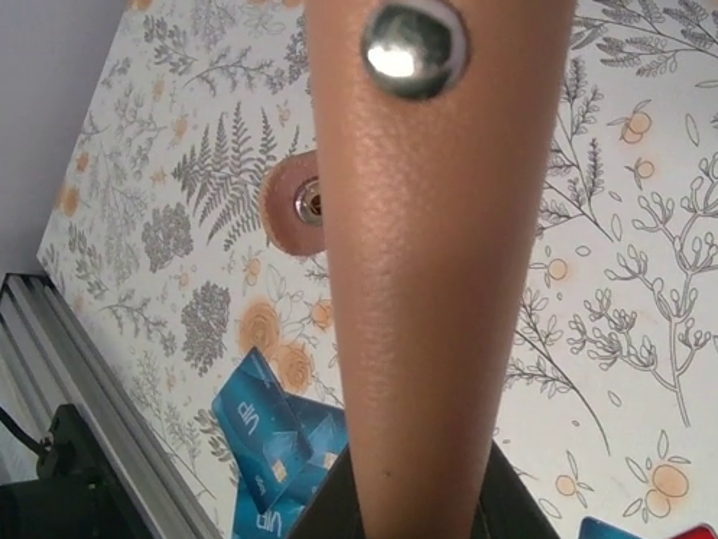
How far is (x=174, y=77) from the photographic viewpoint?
20.08 inches

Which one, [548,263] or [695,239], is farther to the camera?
[548,263]

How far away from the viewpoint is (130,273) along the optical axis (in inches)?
20.39

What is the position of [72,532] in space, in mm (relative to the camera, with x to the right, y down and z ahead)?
(-194, 180, 448)

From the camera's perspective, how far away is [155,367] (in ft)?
1.560

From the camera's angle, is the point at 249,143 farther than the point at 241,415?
Yes

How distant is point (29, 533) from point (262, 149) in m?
0.294

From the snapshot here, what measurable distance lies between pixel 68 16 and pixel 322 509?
2.112ft

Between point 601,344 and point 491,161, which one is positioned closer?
point 491,161

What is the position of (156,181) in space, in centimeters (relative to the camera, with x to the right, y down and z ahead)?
(-16.0, -7.1, 50.8)

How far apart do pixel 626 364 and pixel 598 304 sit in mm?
27

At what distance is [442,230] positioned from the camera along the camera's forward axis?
0.141 ft

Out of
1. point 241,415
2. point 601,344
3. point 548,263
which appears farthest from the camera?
point 241,415

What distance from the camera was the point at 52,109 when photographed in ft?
2.054

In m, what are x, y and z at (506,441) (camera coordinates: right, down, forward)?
(0.065, 0.076, 0.271)

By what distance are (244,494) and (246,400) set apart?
5.4 centimetres

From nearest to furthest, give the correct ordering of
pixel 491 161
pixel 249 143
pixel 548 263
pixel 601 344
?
1. pixel 491 161
2. pixel 601 344
3. pixel 548 263
4. pixel 249 143

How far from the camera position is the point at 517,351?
272mm

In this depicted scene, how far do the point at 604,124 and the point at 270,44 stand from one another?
25.5 centimetres

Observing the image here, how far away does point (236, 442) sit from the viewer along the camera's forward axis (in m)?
0.391

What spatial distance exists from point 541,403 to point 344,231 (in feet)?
0.778

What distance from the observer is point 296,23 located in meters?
0.409

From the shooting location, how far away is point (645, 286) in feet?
0.777
